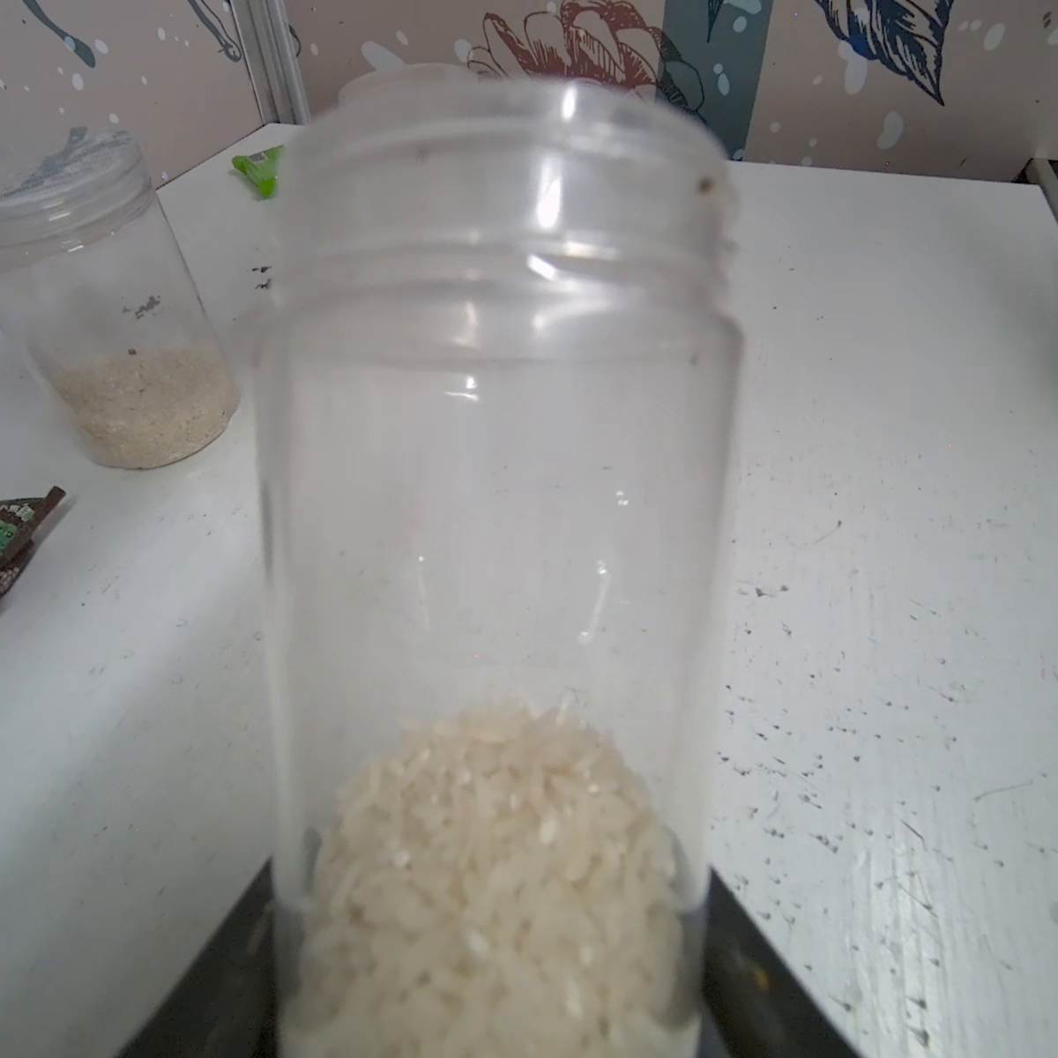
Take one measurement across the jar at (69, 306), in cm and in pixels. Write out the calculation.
Physical span ~ 8.0 cm
Endpoints: (13, 345), (173, 237)
Apparent span = sqrt((173 - 13)**2 + (345 - 237)**2) = 193 px
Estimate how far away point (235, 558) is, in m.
0.261
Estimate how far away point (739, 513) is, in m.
0.261
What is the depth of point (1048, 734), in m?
0.194
